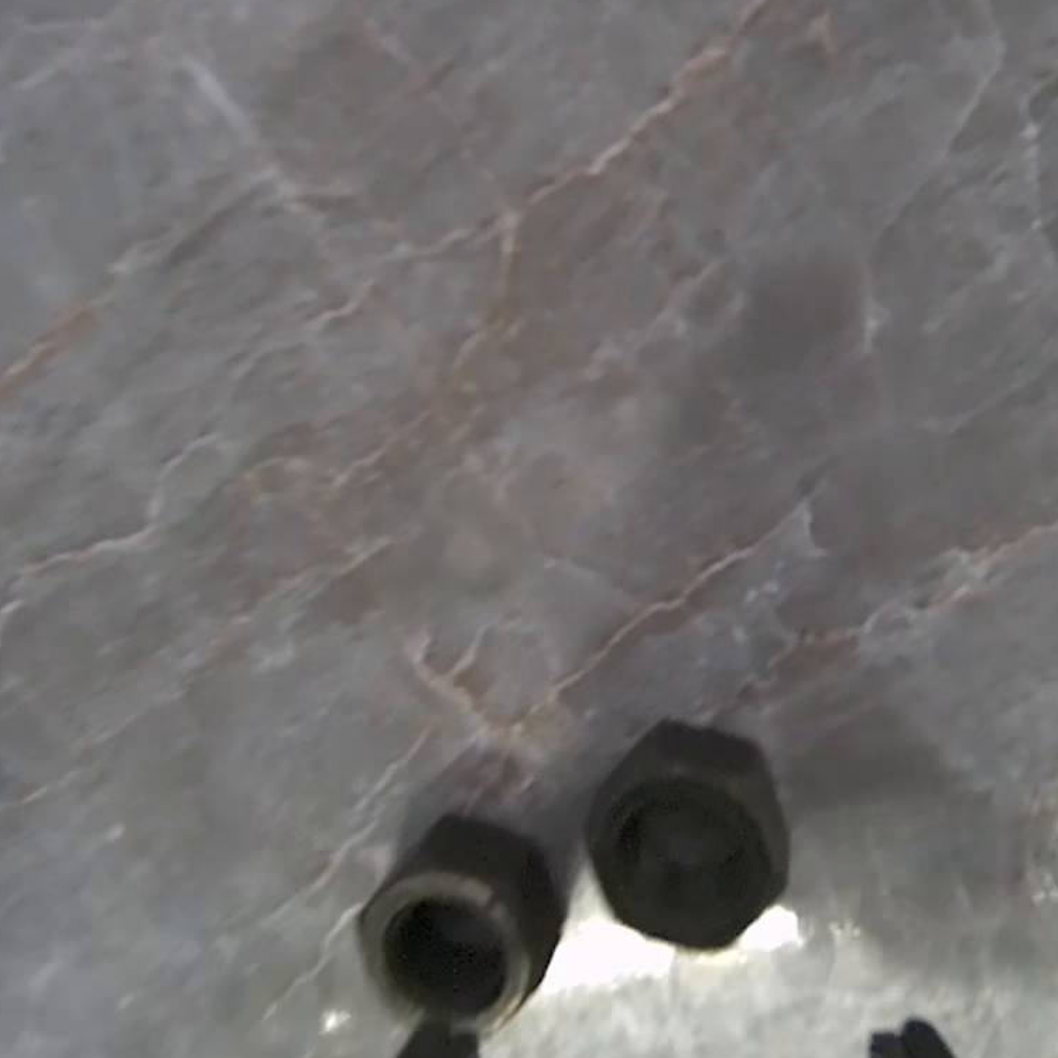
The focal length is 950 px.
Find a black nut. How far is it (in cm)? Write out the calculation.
Pixel: (690, 835)
Edges: (591, 816), (788, 856)
Size in pixels = sqrt((788 - 591)**2 + (856 - 816)**2) = 201 px
True size ~ 2.2 cm
Depth = focal length * true size / size in pixels = 950 * 2.2 / 201 = 10.4 cm
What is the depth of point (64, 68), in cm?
10.5
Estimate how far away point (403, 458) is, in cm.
10.9
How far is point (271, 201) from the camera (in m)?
0.10
